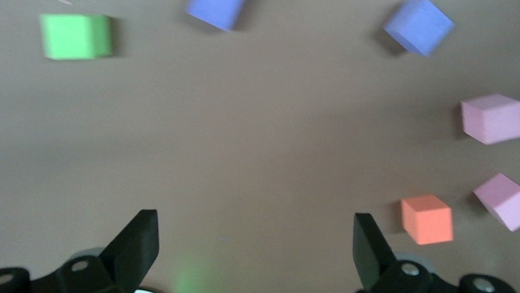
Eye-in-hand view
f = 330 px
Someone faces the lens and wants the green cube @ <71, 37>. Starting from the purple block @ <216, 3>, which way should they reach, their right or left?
right
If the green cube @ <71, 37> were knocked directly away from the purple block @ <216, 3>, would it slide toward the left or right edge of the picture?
left
